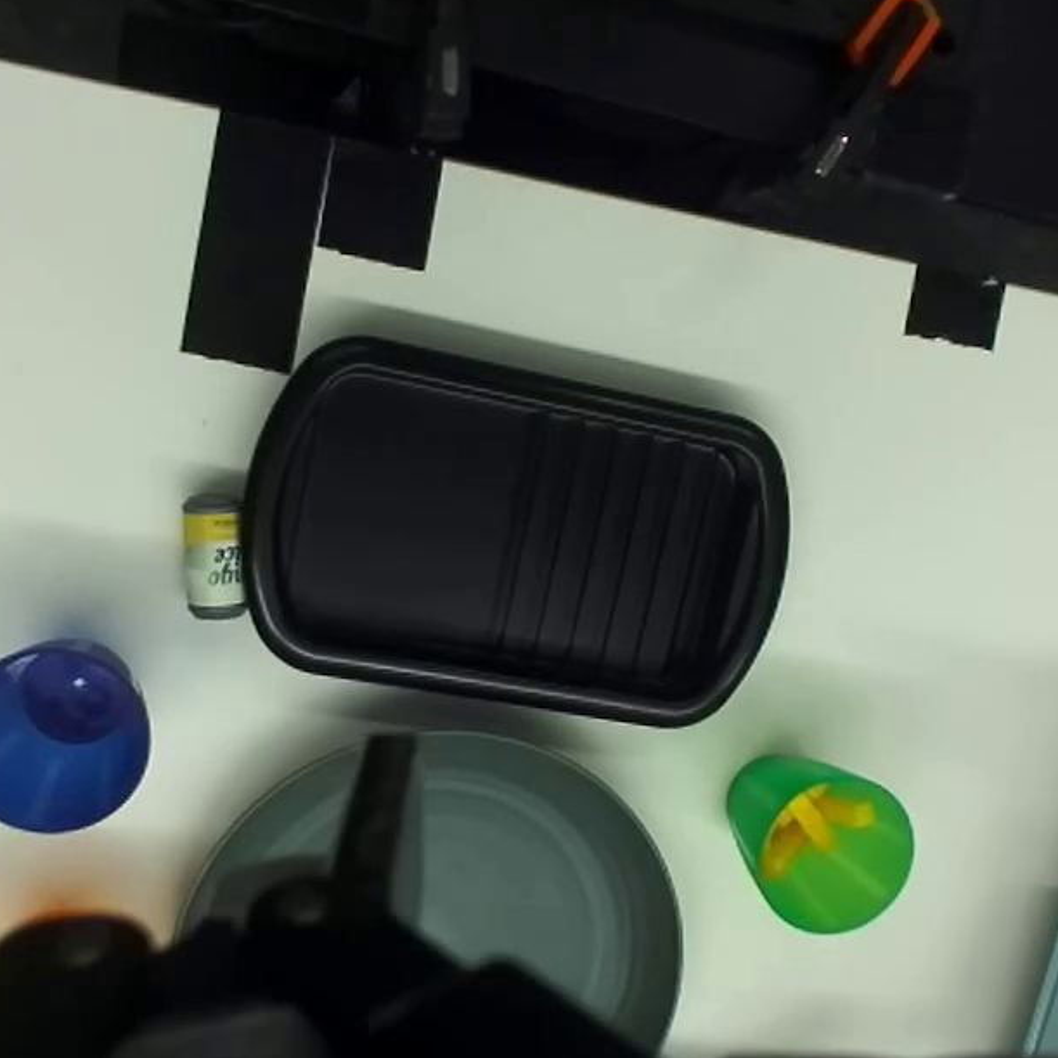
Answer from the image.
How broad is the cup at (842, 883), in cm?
9.5 cm.
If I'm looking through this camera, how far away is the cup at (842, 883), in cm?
59.8 cm.
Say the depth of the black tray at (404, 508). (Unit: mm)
607 mm.
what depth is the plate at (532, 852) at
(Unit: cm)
64.7 cm.
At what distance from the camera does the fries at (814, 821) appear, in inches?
23.8 in.
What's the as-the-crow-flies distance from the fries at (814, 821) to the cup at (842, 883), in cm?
3.1 cm.
